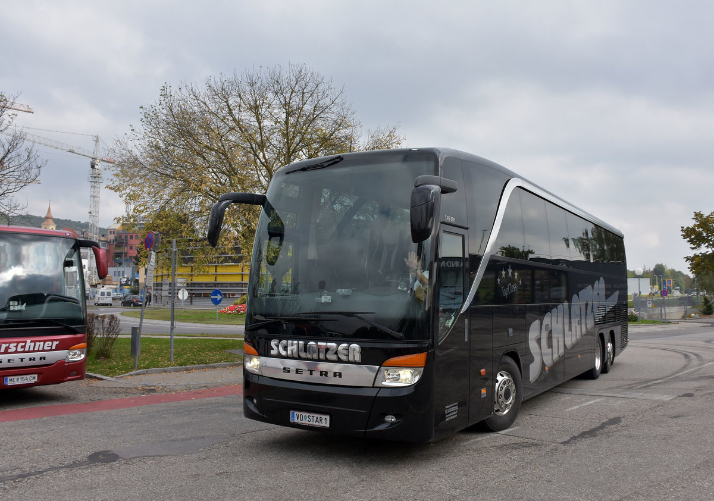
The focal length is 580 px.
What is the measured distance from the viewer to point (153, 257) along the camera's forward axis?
42.7 feet

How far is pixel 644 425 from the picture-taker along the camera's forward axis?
7.45m

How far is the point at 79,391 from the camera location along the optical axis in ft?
35.8

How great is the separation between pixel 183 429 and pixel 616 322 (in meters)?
10.3

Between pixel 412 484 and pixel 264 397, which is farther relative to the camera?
pixel 264 397

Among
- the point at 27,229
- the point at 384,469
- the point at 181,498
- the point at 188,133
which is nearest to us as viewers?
the point at 181,498

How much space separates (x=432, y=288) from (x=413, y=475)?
175cm

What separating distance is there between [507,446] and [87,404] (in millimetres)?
6972

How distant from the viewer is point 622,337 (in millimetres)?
14078

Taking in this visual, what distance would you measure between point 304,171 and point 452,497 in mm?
3825

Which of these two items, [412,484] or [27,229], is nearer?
[412,484]

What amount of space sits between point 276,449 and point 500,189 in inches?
165

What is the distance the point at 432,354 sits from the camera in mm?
5504

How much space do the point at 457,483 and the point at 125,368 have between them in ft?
33.9

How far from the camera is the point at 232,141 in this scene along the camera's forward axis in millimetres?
20344

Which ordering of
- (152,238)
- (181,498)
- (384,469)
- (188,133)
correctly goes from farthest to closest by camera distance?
(188,133) > (152,238) > (384,469) > (181,498)

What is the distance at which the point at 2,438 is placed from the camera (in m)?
7.02

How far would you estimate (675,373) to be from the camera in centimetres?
1285

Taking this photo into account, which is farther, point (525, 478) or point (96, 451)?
point (96, 451)

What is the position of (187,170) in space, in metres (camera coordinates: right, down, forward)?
(-5.60, -2.65, 19.09)

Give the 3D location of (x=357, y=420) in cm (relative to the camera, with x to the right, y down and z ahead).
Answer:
(0, 163, 550)

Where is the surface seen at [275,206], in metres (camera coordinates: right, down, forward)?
(-0.93, -0.50, 6.62)

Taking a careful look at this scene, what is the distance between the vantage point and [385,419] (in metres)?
5.45
